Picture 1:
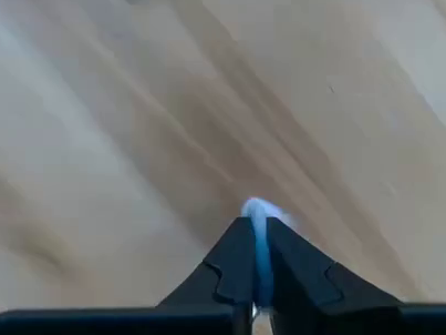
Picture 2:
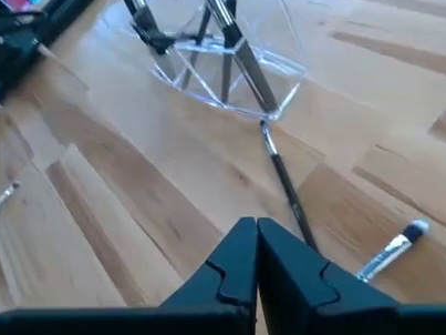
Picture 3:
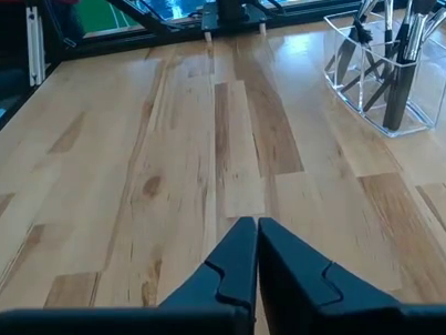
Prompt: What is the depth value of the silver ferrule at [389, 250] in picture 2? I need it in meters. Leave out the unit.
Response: 0.199

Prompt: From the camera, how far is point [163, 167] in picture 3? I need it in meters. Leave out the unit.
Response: 0.382

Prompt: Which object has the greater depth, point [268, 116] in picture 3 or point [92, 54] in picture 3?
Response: point [92, 54] in picture 3

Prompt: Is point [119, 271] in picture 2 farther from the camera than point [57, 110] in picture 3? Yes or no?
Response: no

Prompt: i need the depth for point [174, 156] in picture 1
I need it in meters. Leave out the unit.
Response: 0.121

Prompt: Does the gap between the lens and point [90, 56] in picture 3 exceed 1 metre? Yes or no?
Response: no

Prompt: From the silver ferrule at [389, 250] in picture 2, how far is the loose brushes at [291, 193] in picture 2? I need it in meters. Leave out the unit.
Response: 0.070

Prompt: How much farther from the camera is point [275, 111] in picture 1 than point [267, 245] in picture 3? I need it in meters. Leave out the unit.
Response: 0.028

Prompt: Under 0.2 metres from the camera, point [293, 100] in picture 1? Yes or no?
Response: yes

